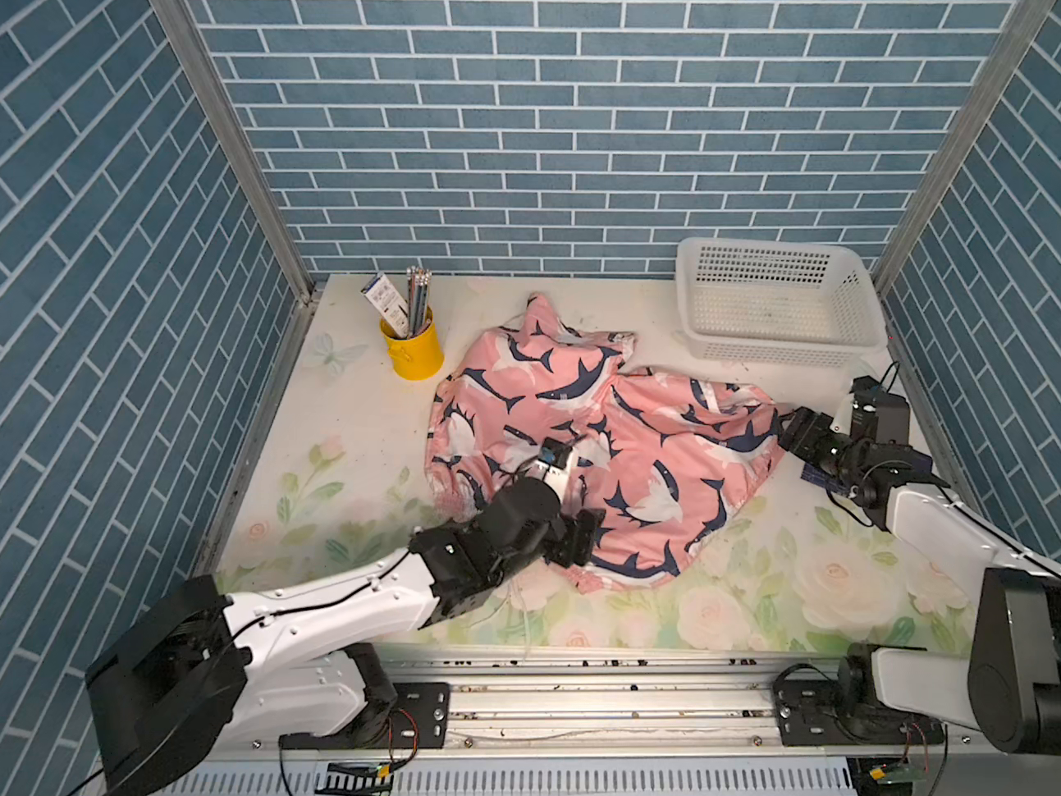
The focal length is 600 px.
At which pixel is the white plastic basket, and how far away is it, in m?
(755, 302), 1.214 m
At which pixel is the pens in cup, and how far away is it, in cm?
(418, 280), 99.8 cm
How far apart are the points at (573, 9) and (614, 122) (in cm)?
18.9
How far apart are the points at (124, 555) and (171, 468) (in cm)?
12.7
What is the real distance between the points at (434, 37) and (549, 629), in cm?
85.5
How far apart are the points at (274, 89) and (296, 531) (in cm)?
68.3
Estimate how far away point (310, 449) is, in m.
0.996
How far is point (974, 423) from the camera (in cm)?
99.0
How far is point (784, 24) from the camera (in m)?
0.871
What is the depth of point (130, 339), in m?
0.772
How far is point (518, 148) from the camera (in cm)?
102.1
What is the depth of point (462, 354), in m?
1.107
